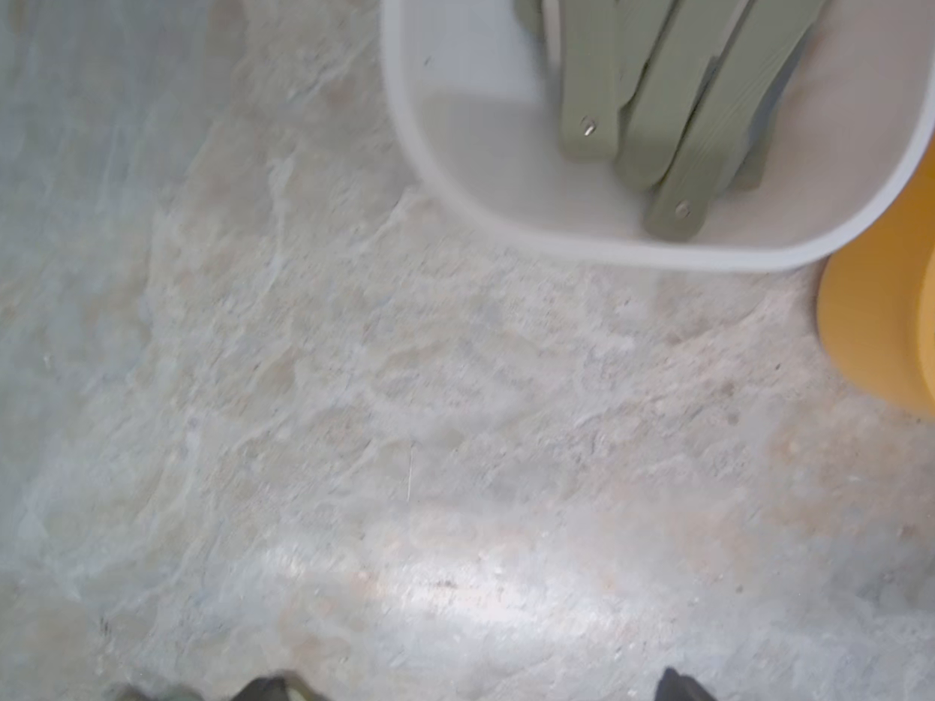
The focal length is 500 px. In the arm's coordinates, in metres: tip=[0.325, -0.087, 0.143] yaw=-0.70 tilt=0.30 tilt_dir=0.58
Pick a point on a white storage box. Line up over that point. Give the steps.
White storage box: pixel (467, 83)
Going straight down, the gripper lands at: (451, 469)
Error right in the image ~ 0.008 m
Error up in the image ~ 0.145 m
Image right, in the arm's axes = (cos(yaw), sin(yaw)) = (cos(-0.70), sin(-0.70)) = (0.765, -0.644)
Image up, in the arm's axes = (-sin(yaw), cos(yaw)) = (0.644, 0.765)
Move = error right * image right + error up * image up = 0.008 * (0.765, -0.644) + 0.145 * (0.644, 0.765) = (0.099, 0.106) m
Target = tip + move = (0.325, -0.087) + (0.099, 0.106) = (0.424, 0.019) m
Distance to move = sqrt(0.099**2 + 0.106**2) = 0.145 m
Lined up already (within 0.02 m)? 0.145 >= 0.02, so no
